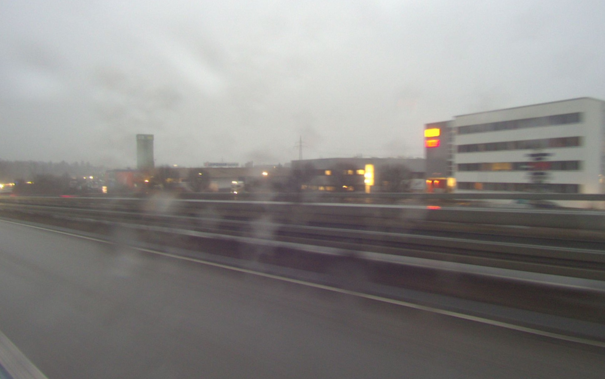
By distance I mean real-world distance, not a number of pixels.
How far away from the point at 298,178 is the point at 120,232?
4931 centimetres

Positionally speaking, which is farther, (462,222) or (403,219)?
(403,219)

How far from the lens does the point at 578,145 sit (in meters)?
54.7

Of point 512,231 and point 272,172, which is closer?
point 512,231

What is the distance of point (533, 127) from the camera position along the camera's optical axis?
59416mm

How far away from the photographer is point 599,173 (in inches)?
2207

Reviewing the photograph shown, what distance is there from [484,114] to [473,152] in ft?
21.4

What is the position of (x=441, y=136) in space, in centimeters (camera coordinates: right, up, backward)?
(2866, 1056, -7809)

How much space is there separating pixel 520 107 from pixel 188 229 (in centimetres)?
6494

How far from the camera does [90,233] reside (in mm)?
11980

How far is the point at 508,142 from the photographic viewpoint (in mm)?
62632

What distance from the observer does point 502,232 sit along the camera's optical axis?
528 centimetres

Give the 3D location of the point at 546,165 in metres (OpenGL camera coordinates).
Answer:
(26.80, 2.61, -42.21)

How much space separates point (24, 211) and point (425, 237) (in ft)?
66.1

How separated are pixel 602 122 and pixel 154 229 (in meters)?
67.2

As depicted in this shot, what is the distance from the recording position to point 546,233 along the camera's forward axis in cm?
515

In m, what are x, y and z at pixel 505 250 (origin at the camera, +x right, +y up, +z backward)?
(2.64, -0.77, -4.98)

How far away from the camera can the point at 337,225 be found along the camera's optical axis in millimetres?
7425

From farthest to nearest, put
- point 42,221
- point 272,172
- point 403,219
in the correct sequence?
point 272,172, point 42,221, point 403,219

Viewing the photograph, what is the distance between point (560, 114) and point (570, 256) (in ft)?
207

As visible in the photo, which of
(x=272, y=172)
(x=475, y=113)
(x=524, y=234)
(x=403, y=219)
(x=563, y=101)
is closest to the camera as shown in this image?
(x=524, y=234)

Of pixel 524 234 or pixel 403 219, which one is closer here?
pixel 524 234

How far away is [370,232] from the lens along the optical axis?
6629mm
